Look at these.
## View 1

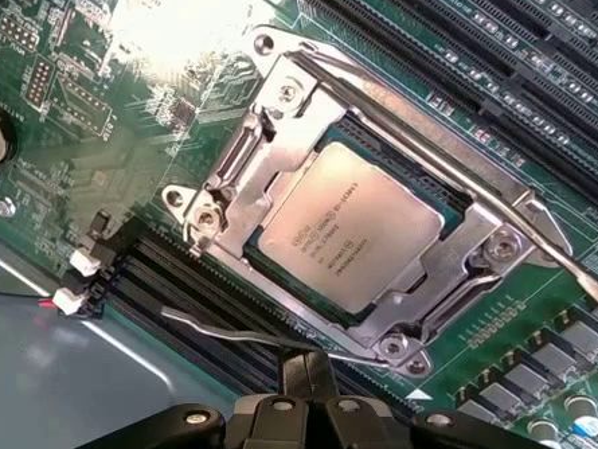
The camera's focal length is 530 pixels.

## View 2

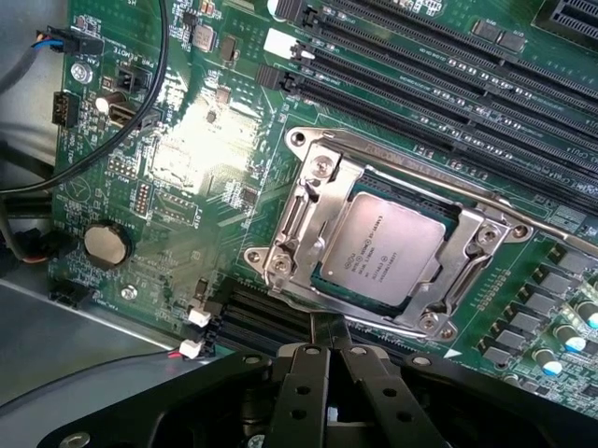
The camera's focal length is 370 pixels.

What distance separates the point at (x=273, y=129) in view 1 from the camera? roughly 14.2 cm
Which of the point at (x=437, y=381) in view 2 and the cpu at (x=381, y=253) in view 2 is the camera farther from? the cpu at (x=381, y=253) in view 2
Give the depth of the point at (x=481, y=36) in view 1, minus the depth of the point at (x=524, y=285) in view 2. -3.2 cm
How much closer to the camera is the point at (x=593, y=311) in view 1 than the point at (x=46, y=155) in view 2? 3.2 cm
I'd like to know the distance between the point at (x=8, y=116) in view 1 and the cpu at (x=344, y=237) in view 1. roughly 11.5 cm
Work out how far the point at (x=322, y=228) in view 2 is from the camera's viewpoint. roughly 14.6 cm
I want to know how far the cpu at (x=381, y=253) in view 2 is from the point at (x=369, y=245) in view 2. roughly 0.6 cm
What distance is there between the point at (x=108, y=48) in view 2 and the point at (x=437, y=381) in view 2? roughly 15.7 cm
